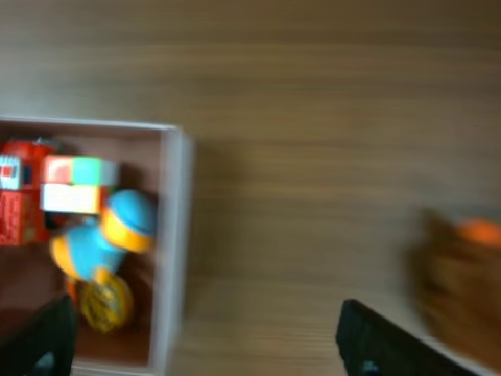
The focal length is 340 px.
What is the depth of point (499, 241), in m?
0.275
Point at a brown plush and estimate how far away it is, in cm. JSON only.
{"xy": [481, 280], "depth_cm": 27.5}
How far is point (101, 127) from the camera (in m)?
0.278
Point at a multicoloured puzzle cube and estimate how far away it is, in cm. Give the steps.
Location: (80, 178)
Opposite edges: (43, 182), (112, 187)
Apparent size = √((112 − 43)² + (187 − 182)²) = 69 px
True size ≈ 5.8 cm
Distance = focal length × true size ÷ apparent size = 340 × 5.8 ÷ 69 = 28.6 cm
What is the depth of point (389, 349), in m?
0.068
